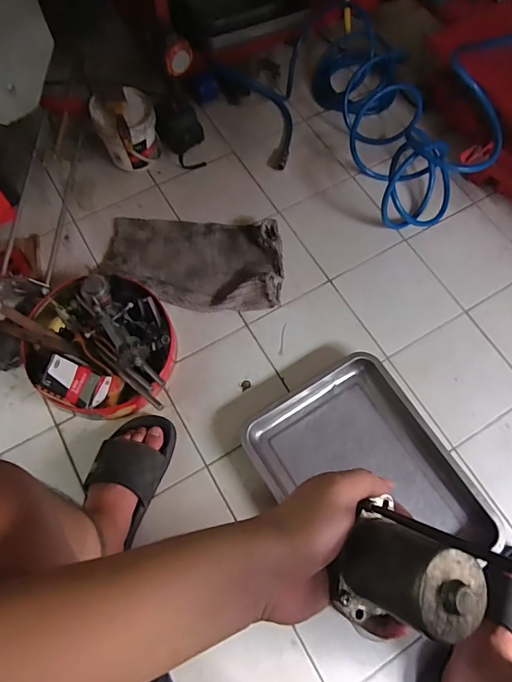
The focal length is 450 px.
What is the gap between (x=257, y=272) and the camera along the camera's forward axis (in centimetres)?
91.6

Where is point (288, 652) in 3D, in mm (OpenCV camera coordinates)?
(50, 475, 685)

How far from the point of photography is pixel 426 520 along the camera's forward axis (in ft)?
2.522

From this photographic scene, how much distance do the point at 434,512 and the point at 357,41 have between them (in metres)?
1.104

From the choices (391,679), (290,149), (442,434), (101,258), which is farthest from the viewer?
(290,149)

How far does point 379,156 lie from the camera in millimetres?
1030

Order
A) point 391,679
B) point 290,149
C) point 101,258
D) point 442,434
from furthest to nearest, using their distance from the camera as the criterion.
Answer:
point 290,149 > point 101,258 > point 442,434 > point 391,679

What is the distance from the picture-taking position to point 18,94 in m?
0.812

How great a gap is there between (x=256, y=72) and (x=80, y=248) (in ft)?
2.086

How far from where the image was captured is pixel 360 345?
2.824ft

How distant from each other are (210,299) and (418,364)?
423 millimetres

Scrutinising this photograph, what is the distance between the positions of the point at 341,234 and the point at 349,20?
589 millimetres

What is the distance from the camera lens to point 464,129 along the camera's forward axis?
3.395 ft

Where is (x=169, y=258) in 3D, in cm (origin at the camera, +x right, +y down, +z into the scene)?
(-18.1, -17.2, 93.7)

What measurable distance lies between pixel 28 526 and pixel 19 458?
566 millimetres

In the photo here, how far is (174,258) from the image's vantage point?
0.937 m

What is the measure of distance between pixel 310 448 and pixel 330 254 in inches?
15.88

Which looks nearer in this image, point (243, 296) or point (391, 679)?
point (391, 679)

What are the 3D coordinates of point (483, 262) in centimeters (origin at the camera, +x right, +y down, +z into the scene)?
(48.2, -16.7, 95.2)

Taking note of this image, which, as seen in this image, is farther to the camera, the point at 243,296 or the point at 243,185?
the point at 243,185

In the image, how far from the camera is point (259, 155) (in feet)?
3.413

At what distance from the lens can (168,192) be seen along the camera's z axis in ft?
3.301
